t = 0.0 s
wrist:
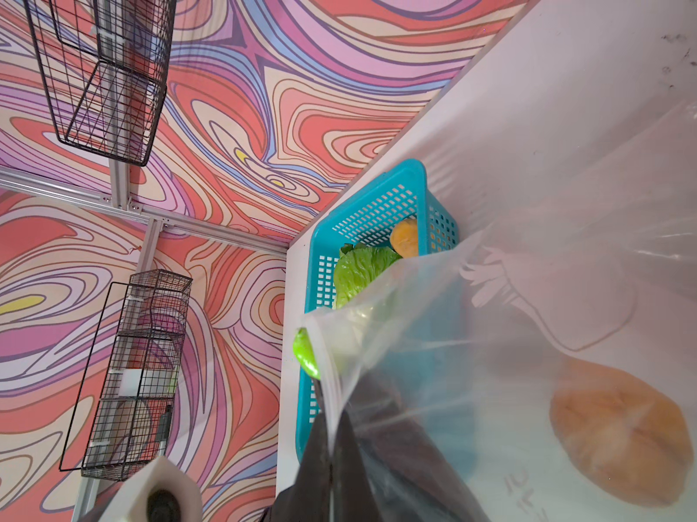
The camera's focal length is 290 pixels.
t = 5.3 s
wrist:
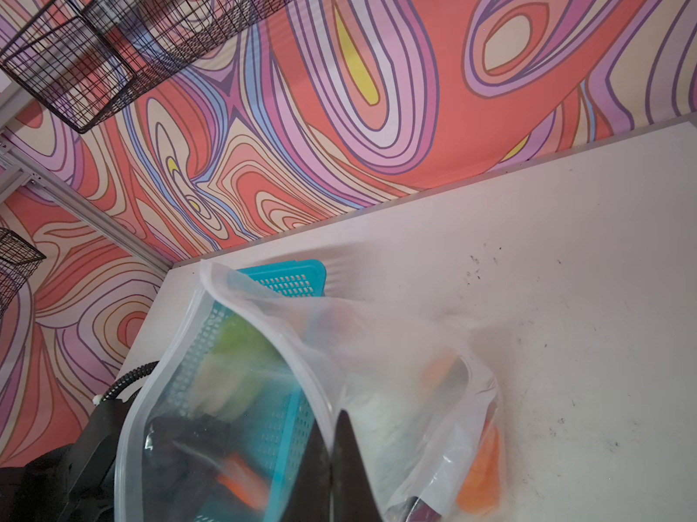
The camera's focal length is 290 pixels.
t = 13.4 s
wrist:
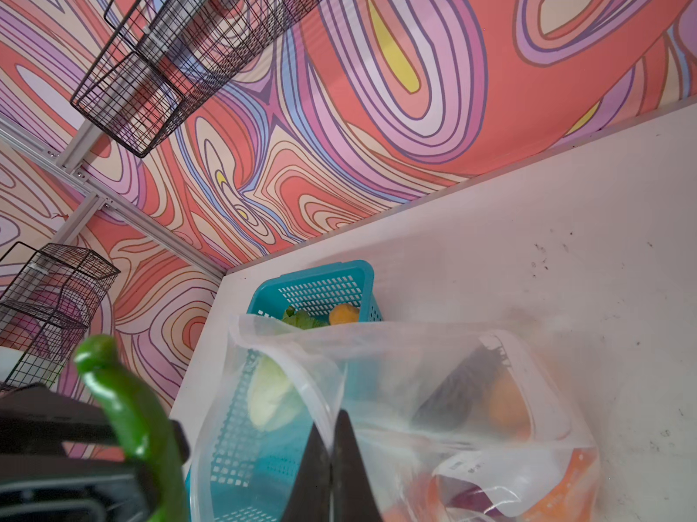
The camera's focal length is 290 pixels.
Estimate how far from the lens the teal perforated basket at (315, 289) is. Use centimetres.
50.6 cm

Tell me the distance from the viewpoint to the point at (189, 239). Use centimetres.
84.9 cm

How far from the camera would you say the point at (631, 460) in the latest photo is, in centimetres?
27.2 cm

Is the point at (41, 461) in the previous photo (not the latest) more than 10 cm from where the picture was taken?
Yes

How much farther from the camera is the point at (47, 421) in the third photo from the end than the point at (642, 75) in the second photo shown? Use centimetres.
10.5 cm

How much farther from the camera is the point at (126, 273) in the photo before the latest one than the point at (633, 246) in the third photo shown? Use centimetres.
42.6 cm

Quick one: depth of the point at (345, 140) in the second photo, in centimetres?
54.3 cm

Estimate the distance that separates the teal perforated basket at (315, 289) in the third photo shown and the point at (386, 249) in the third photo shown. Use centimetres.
16.3 cm

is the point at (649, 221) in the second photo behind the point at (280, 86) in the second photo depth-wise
No

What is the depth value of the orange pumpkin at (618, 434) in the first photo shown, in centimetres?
20.2 cm

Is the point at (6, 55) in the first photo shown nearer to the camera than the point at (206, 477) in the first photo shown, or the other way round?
The point at (6, 55) in the first photo shown

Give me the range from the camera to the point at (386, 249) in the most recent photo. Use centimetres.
57.4 cm

